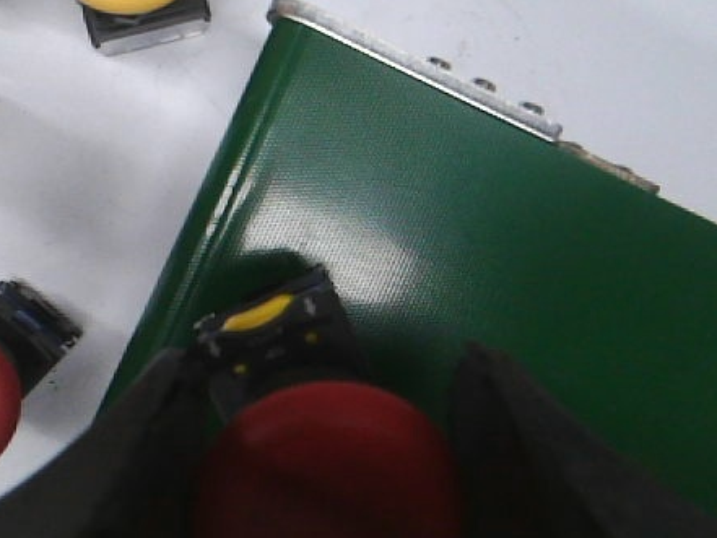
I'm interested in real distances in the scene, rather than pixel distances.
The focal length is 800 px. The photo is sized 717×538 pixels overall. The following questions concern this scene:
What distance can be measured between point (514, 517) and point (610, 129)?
0.215m

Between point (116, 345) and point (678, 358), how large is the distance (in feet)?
0.563

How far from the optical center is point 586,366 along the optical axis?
21.8 centimetres

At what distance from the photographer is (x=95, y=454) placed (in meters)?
0.090

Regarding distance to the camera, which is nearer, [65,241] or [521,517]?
[521,517]

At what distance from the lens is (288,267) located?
201 mm

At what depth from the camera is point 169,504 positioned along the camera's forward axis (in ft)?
0.346

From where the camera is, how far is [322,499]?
0.370 feet

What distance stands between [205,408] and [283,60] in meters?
0.100

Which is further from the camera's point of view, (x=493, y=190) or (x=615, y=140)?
(x=615, y=140)

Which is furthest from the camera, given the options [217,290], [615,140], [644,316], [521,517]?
[615,140]

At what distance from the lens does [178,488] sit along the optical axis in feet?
0.364

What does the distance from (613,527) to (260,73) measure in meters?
0.152

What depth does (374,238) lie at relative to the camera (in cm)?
20.4

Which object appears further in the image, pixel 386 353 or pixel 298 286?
pixel 386 353

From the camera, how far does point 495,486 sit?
109 millimetres

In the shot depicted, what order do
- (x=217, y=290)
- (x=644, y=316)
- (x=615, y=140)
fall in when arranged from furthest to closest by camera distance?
(x=615, y=140) → (x=644, y=316) → (x=217, y=290)

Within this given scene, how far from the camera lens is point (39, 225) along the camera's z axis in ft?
0.838

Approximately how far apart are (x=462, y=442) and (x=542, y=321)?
0.095 meters

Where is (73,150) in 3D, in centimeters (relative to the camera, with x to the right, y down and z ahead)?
(-9.2, -3.9, 25.5)

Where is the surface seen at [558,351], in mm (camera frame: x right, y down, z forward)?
(53, 22, 216)

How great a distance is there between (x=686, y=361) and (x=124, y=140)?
182 millimetres

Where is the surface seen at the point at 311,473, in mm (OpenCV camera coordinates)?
(-7, 28, 113)
